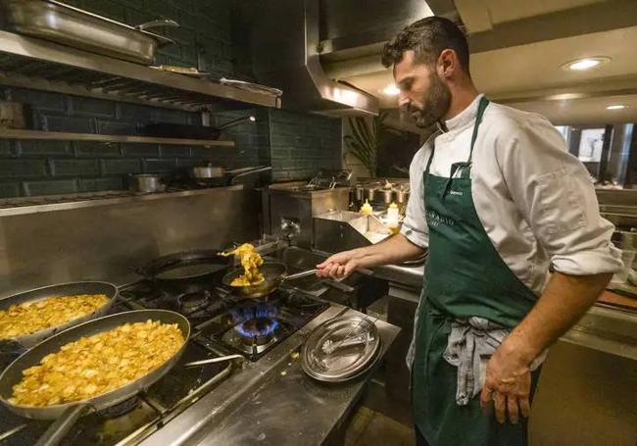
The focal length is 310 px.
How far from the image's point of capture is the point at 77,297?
135cm

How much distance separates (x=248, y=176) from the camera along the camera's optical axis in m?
2.41

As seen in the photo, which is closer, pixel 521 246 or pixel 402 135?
pixel 521 246

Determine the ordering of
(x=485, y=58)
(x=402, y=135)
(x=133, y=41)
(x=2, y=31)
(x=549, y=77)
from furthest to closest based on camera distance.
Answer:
(x=402, y=135) → (x=549, y=77) → (x=485, y=58) → (x=133, y=41) → (x=2, y=31)

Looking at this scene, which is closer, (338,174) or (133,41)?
(133,41)

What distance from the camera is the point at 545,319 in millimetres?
789

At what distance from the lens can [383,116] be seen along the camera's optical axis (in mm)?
3553

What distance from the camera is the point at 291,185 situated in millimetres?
2531

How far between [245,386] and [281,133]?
2.00 metres

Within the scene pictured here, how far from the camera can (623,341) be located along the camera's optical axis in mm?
1326

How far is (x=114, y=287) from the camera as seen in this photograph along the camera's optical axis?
137 cm

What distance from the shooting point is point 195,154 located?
2041 millimetres

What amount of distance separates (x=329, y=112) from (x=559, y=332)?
7.28 ft

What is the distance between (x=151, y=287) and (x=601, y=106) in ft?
11.8

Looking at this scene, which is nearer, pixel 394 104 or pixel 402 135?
pixel 394 104

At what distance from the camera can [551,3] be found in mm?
1211

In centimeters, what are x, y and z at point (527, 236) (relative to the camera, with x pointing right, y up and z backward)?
(61, -4, -89)

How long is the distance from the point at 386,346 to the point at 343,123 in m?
2.58

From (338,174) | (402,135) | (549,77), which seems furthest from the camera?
(402,135)

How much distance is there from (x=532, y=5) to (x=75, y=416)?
1971mm

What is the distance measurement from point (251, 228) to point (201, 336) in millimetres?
1315

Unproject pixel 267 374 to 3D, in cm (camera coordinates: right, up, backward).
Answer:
(-17, -51, -103)

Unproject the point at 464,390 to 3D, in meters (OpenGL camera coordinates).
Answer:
(0.47, -0.54, -1.00)
